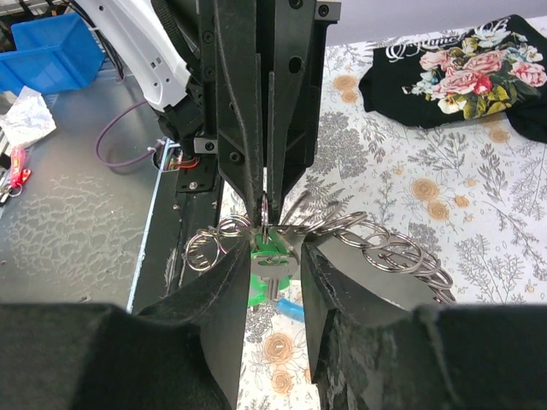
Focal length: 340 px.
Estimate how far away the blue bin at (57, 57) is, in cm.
80.1
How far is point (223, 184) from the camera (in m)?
0.603
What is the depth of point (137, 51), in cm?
43.5
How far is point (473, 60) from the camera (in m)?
0.587
